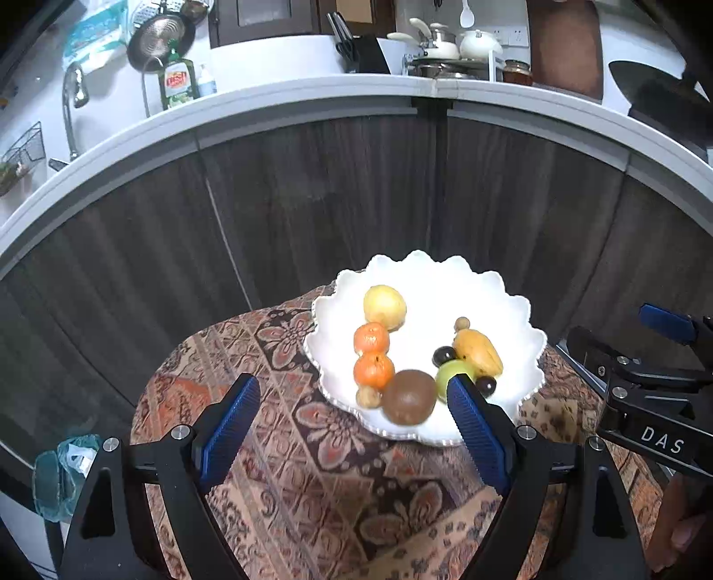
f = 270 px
To get the patterned cloth at pixel (311, 468) over to the yellow mango, would it have to go right or left in the image?
(A) right (B) left
Answer: (A)
Taking the white scalloped plate at pixel (512, 312) as the fixed target, in which direction, right or left, must the lemon travel within the frame?
(A) right (B) left
Answer: (A)
To bring the patterned cloth at pixel (311, 468) over to the lemon, does the robot need to move it down or up in the image?
(A) down (B) up
Answer: (B)
From what you can see, is the lemon narrow enough to fit between fingers opened to 1 inch?
(A) No (B) Yes
Answer: (A)
Please state how far the brown kiwi at pixel (409, 396) has to travel left/right, up/down and forward/back, in directions relative to the camera, to get to the lemon at pixel (384, 307).
(A) left 0.6 inches, up 3.3 inches and forward 3.9 inches (B) left 0.6 inches, down 3.3 inches and forward 3.9 inches
Answer: (A)
If the robot picked up the yellow mango, which way would it have to carry it in the image to reach the patterned cloth at pixel (311, 468), down or up?
(A) up (B) down
Answer: (B)
